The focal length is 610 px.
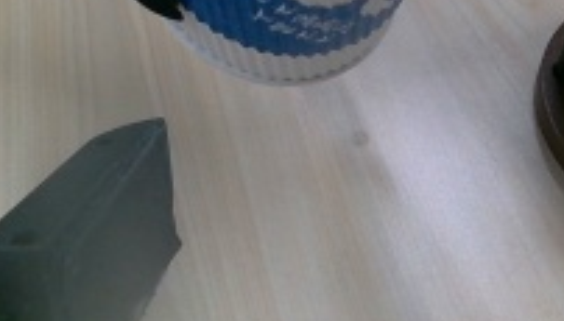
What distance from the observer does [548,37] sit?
8.79 inches

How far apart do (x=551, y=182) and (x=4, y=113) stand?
0.200m

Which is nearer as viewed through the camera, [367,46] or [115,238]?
[115,238]

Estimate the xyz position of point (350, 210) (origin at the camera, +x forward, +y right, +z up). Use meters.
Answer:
(0.198, 0.023, -0.016)

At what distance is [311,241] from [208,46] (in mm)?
75

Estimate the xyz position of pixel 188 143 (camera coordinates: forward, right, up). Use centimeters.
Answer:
(22.1, -3.2, 0.6)

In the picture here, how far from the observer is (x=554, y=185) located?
191mm

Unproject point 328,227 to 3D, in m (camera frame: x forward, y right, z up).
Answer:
(0.196, 0.015, -0.021)

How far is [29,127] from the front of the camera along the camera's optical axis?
234mm

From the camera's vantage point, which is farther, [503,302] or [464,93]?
[464,93]

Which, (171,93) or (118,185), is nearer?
(118,185)

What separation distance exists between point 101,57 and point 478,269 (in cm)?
16.6

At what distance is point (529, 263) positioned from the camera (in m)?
0.180

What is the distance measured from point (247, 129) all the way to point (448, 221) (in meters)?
0.078

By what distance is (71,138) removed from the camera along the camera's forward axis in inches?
9.02

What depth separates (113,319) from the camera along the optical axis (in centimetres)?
7.9

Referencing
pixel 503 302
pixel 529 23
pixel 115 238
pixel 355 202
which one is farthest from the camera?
pixel 529 23

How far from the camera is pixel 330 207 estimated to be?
19.9 cm

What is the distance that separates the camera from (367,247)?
0.191 meters

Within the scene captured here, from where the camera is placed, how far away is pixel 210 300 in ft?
0.619

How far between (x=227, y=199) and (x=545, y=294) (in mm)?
104

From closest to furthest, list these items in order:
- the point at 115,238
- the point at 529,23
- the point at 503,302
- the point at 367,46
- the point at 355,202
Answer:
the point at 115,238 < the point at 367,46 < the point at 503,302 < the point at 355,202 < the point at 529,23
